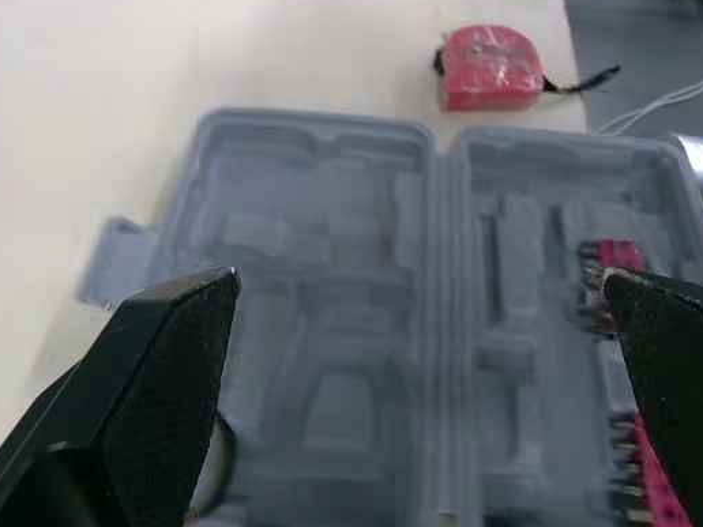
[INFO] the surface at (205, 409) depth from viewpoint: 8.4 centimeters
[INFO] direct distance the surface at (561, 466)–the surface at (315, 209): 15.4 centimeters
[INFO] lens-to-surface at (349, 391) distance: 21.0 centimeters
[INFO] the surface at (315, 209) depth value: 25.9 centimeters
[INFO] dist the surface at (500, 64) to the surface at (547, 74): 4.0 centimeters
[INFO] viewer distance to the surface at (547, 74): 31.6 centimeters
